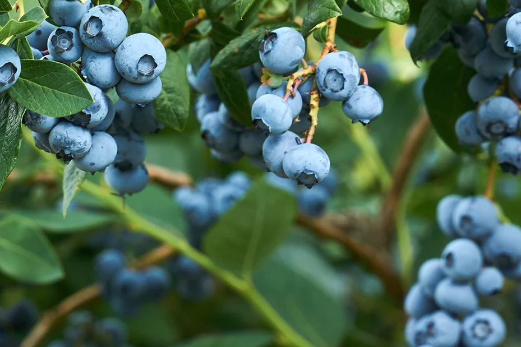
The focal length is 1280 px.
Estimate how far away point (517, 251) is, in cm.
56.7
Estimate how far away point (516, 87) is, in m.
0.484
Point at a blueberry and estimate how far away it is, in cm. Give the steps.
Position in the image: (141, 58)
Edge pixels: (123, 77), (158, 40)
Apparent size = √((158 - 123)² + (77 - 40)²) = 51 px
Physical size ≈ 1.7 cm
Distance = focal length × physical size / apparent size = 1280 × 1.7 / 51 = 42.7 cm
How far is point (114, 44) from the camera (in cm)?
41.4
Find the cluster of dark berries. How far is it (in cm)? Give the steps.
Position in the image: (100, 75)
Edge pixels: (88, 2), (115, 191)
Apparent size = √((115 - 88)² + (191 - 2)²) = 191 px
Physical size ≈ 6.2 cm
Distance = focal length × physical size / apparent size = 1280 × 6.2 / 191 = 41.5 cm
